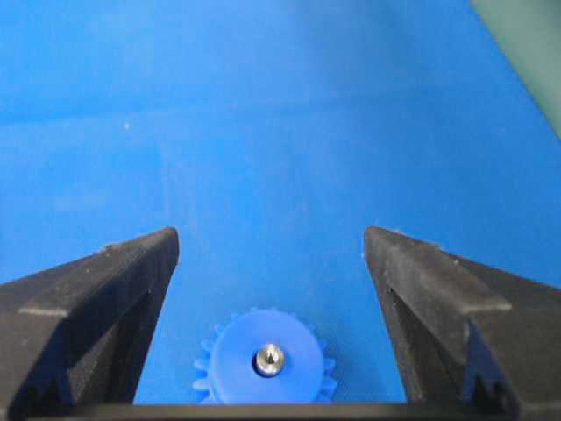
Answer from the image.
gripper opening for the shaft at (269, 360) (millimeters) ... 12
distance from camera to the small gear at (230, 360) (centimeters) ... 23.9
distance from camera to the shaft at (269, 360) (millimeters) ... 239
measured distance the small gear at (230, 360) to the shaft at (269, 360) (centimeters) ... 1.6
